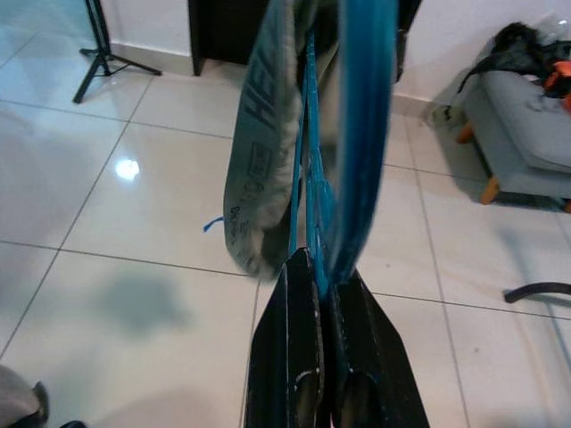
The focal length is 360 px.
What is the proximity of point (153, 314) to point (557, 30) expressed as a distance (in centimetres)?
145.3

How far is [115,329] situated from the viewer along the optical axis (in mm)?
849

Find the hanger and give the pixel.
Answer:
(367, 134)

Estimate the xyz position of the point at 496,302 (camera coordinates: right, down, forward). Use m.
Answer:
(0.605, 0.267, 1.023)

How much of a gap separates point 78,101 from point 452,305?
4.484 feet

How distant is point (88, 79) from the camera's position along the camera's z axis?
1252mm

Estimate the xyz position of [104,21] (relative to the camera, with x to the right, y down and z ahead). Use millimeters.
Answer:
(-613, -640, 1227)

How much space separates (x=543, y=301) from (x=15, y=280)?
1422 mm

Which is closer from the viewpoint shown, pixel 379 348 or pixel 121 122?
pixel 379 348

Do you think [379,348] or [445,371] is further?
[445,371]

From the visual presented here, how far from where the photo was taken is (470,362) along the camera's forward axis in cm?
91.6

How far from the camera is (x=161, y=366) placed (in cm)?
82.2

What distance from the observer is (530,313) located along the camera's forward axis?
3.343 feet

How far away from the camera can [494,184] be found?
1.177 m

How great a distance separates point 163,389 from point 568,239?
4.383 ft

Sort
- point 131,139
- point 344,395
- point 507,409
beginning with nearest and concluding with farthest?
point 344,395, point 507,409, point 131,139

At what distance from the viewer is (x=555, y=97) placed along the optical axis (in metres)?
1.072

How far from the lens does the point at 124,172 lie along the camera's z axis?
111.7cm
